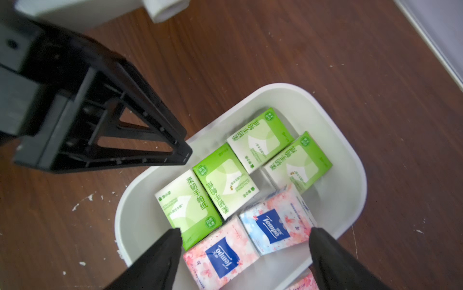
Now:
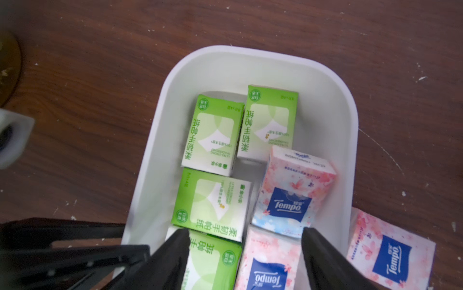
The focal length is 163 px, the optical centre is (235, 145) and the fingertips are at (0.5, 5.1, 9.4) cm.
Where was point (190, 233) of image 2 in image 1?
[199, 185]
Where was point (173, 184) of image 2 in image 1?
[212, 147]
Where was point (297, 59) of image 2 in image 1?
[347, 145]
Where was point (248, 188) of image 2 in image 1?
[255, 193]
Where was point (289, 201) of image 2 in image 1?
[275, 224]
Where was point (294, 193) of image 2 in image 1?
[282, 223]
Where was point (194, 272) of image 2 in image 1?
[184, 211]
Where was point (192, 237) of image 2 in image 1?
[198, 189]
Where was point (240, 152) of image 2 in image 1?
[267, 167]
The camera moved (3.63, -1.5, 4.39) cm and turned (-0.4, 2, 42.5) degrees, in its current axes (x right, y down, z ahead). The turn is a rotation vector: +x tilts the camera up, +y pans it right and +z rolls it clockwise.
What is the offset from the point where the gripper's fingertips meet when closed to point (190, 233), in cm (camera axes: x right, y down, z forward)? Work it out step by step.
Same point in image 1: (199, 185)
Lens distortion: small
With the camera's turn undone = (199, 185) rotated by (0.4, -2, -42.5) degrees = (230, 200)
Disparity in x = 230 − 190 = 40 px
Pixels from centre = 230 − 235 = -5 px
Depth = (focal length × move right − pixels from centre × move ahead) / disparity = (163 × 3.63 − (-5) × 4.39) / 40 = (591.69 − (-21.95)) / 40 = 613.64 / 40 = 15.3 cm
Right of the camera ≈ -4.2 cm
Down from the camera ≈ 7.7 cm
From the fingertips = (right, down, depth) − fingertips = (-4.2, 7.7, 15.3) − (0.5, 5.1, 9.4) = (-4.7, 2.6, 5.9) cm
If I closed now, would that point be between the fingertips? no
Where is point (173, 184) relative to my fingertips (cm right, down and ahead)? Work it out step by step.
Same point in image 1: (212, 147)
Lens distortion: small
With the camera's turn undone = (212, 147) rotated by (0.4, -2, -42.5) degrees = (214, 163)
Disparity in x = 214 − 173 = 41 px
Pixels from centre = 214 − 235 = -21 px
Depth = (focal length × move right − pixels from centre × move ahead) / disparity = (163 × 3.63 − (-21) × 4.39) / 41 = (591.69 − (-92.19)) / 41 = 683.88 / 41 = 16.7 cm
Right of the camera ≈ -6.3 cm
Down from the camera ≈ 3.7 cm
From the fingertips = (right, down, depth) − fingertips = (-6.3, 3.7, 16.7) − (0.5, 5.1, 9.4) = (-6.8, -1.4, 7.3) cm
If I closed now, would that point be between the fingertips? no
